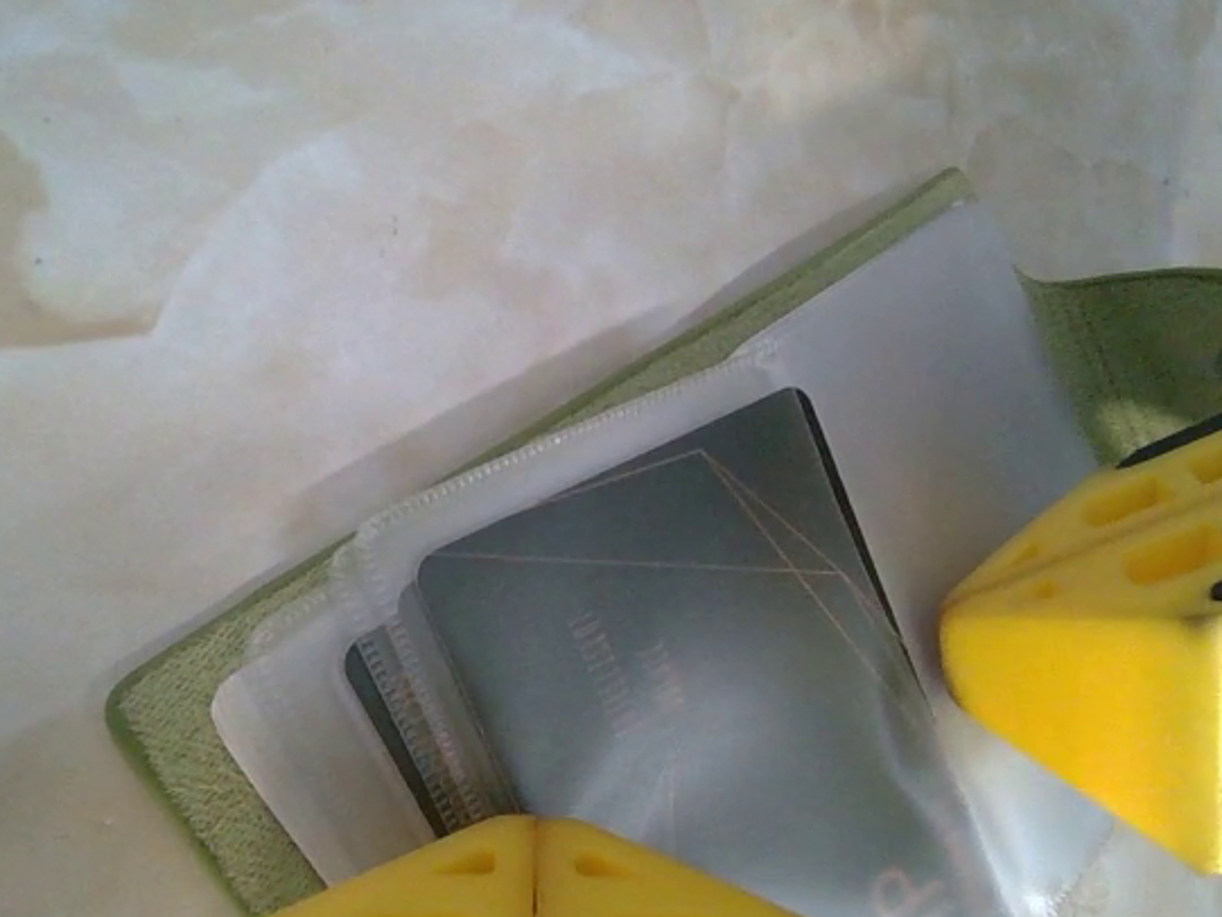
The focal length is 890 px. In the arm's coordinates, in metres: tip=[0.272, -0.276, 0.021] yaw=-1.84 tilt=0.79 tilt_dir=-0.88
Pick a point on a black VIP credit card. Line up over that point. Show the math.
Black VIP credit card: at (681, 669)
Going straight down, the gripper lands at: (496, 853)
Gap right in the image: about 0.018 m
Gap up in the image: about 0.022 m
Image right, in the arm's axes = (cos(yaw), sin(yaw)) = (cos(-1.84), sin(-1.84)) = (-0.266, -0.964)
Image up, in the arm's axes = (-sin(yaw), cos(yaw)) = (0.964, -0.266)
Move = gap right * image right + gap up * image up = 0.018 * (-0.266, -0.964) + 0.022 * (0.964, -0.266) = (0.016, -0.023) m
Goal = tip + move = (0.272, -0.276) + (0.016, -0.023) = (0.288, -0.299) m
Distance to move = sqrt(0.016^2 + (-0.023)^2) = 0.028 m
Lined up to begin with (within 0.02 m)? 0.028 >= 0.02, so no
